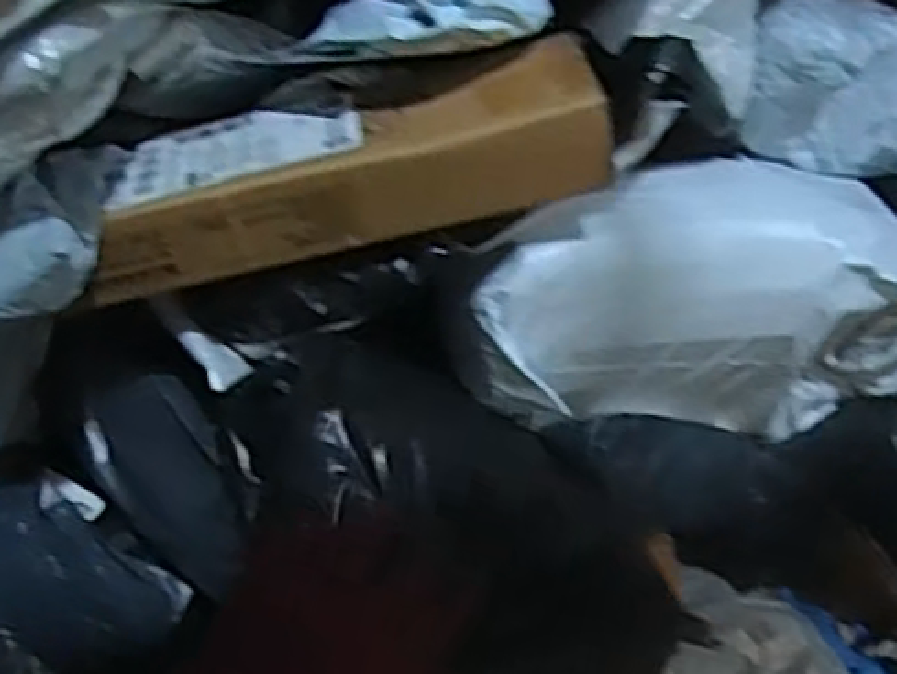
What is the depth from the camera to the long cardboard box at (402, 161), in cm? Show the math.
Edge pixels: (100, 233), (611, 113)
Physical size parallel to the image plane ~ 26.3 cm
Apparent size = sqrt((611 - 100)**2 + (233 - 113)**2) = 525 px
Focal length ~ 1070 px
Distance = focal length * physical size / apparent size = 1070 * 26.3 / 525 = 53.6 cm
